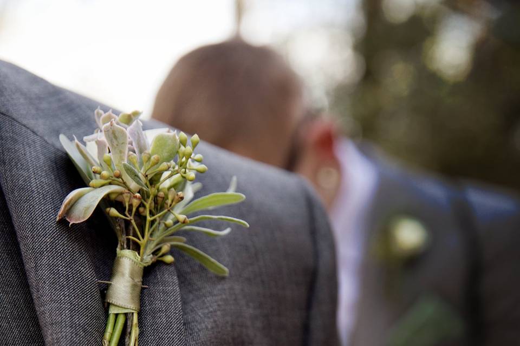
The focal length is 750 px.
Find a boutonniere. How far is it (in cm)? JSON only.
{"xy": [398, 250], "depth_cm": 86.2}
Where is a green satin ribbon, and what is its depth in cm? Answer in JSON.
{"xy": [126, 280], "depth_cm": 37.6}
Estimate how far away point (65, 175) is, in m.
0.387
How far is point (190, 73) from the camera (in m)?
0.657
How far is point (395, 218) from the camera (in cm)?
89.7
